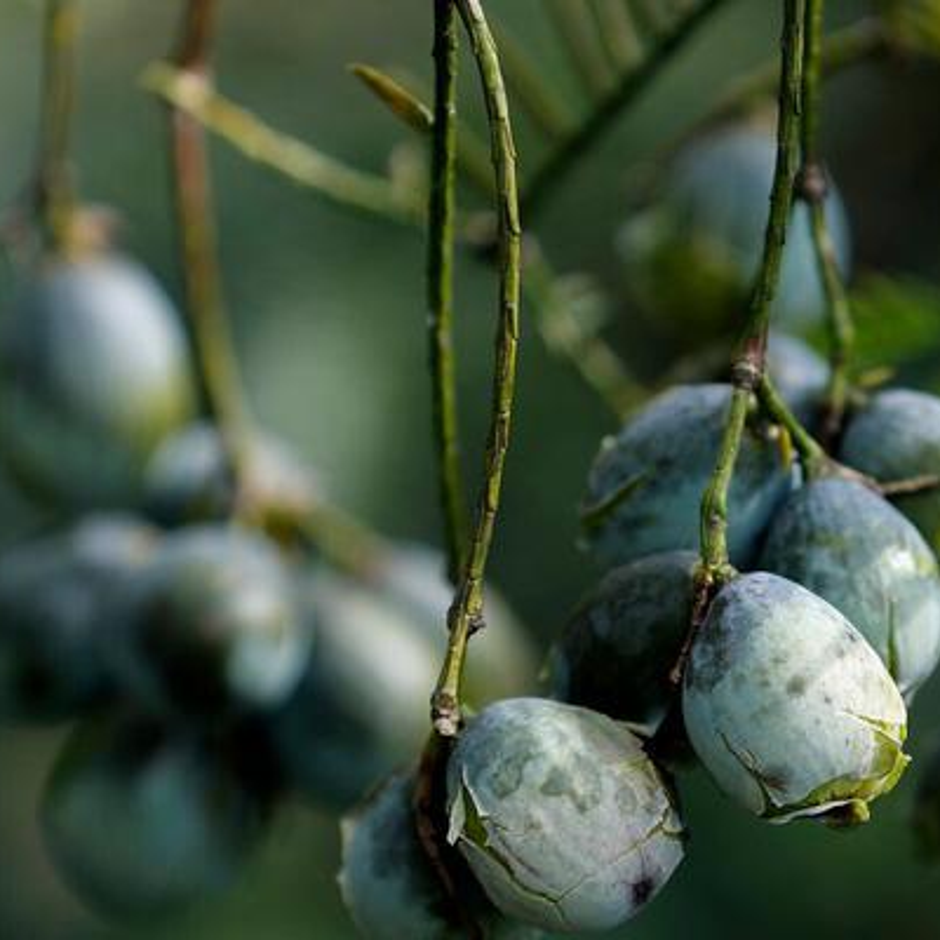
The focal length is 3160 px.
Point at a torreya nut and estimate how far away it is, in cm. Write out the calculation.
Position in the image: (790, 706)
Endpoints: (720, 591), (863, 818)
Span in pixels = sqrt((863 - 720)^2 + (818 - 591)^2) = 268 px
Physical span ≈ 2.6 cm
Depth = focal length * physical span / span in pixels = 3160 * 2.6 / 268 = 30.7 cm
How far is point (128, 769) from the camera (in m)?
0.452
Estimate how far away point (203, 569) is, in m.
0.438
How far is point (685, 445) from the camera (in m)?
0.330
